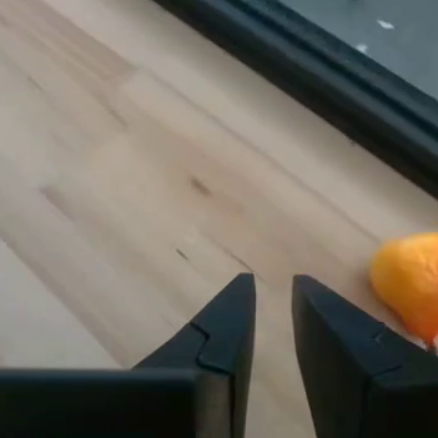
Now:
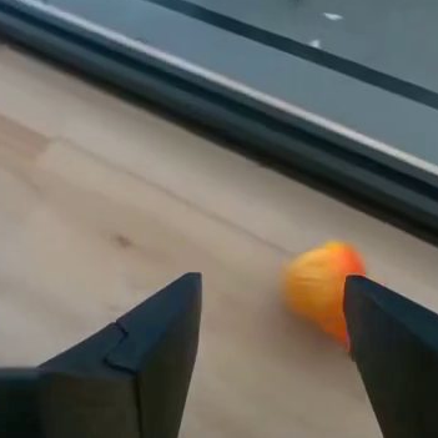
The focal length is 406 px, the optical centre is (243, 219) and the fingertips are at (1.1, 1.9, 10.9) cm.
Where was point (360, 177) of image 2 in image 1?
out of view
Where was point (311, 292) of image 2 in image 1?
[410, 278]
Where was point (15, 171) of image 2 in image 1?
[95, 92]
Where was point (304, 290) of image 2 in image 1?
[402, 275]
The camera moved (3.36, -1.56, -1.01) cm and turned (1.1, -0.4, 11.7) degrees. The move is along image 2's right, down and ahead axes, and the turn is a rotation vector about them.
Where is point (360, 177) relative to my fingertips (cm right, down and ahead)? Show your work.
Same point in image 1: out of view, so can't triangulate
Depth by eye ≈ 16.7 cm
Right of the camera = (x - centre x) × depth / focal length = (360 - 243) × 16.7 / 406 = 4.8 cm
Down from the camera = (y - centre y) × depth / focal length = (177 - 219) × 16.7 / 406 = -1.7 cm
Offset = (right, down, depth) - fingertips = (4.8, -1.7, 16.7) - (1.1, 1.9, 10.9) = (3.7, -3.6, 5.8) cm
Is that point where the fingertips would close? no
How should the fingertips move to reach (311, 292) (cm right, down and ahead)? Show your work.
Same point in image 1: (410, 278)
Lens distortion: small
Without the rotation = (410, 278) rotated by (-1.1, 0.4, -11.7) degrees = (423, 251)
Shift in x = 423 - 311 = 112 px
Pixels from centre = 423 - 243 = 180 px
Depth = (focal length × move right - pixels from centre × move ahead) / shift = (406 × 3.36 - 180 × (-1.01)) / 112 = (1364.16 - (-181.8)) / 112 = 1545.96 / 112 = 13.8 cm
Right of the camera = (x - centre x) × depth / focal length = (311 - 243) × 13.8 / 406 = 2.3 cm
Down from the camera = (y - centre y) × depth / focal length = (292 - 219) × 13.8 / 406 = 2.5 cm
Offset = (right, down, depth) - fingertips = (2.3, 2.5, 13.8) - (1.1, 1.9, 10.9) = (1.2, 0.6, 2.9) cm
Is that point where the fingertips would close? no
